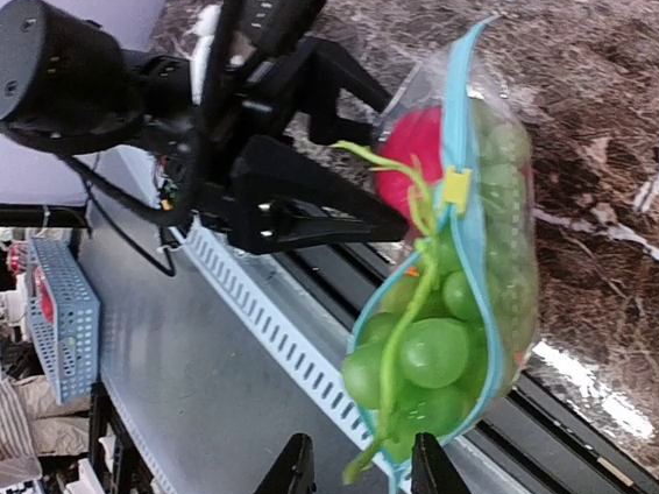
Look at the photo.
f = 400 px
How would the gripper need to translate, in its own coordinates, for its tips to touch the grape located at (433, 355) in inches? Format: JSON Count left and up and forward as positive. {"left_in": -0.9, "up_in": 0.2, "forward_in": 1.3}
